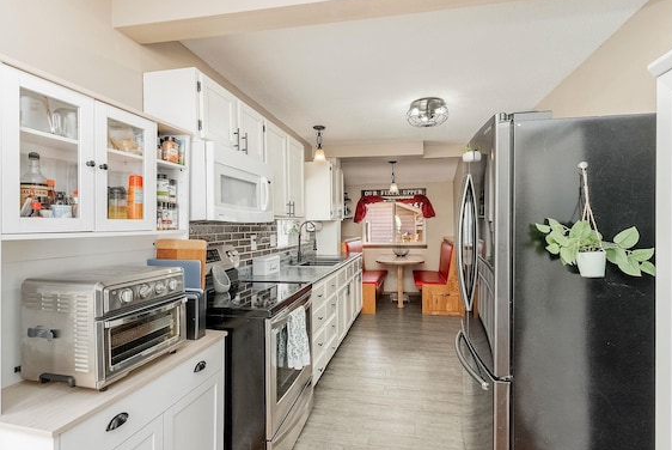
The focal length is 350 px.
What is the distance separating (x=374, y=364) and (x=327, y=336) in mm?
642

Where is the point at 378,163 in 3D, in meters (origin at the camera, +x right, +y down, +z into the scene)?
(0.70, -1.01, 5.67)

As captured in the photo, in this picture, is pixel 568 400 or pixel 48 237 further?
pixel 568 400

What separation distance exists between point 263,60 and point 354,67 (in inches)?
25.0

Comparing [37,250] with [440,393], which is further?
[440,393]

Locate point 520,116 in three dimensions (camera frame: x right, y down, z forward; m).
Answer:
(0.78, -0.45, 1.44)

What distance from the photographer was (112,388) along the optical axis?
1172 mm

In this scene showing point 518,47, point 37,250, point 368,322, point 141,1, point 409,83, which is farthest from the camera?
point 368,322

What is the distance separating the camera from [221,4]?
5.28ft

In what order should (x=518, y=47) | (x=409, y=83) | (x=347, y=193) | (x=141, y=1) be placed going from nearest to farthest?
(x=141, y=1) → (x=518, y=47) → (x=409, y=83) → (x=347, y=193)

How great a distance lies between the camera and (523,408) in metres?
1.42

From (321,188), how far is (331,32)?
242 cm

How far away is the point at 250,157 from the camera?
2363 millimetres

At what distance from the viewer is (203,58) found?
237 centimetres

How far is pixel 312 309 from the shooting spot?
265 centimetres

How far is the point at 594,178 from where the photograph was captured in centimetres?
137

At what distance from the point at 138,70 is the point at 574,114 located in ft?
9.43

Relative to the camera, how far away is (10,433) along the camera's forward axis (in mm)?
990

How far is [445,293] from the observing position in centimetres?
517

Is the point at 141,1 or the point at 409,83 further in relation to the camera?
the point at 409,83

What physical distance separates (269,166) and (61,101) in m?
1.55

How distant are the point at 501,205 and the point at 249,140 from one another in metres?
1.75

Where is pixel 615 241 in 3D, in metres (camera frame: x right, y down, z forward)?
(1.07, 0.06, 1.29)
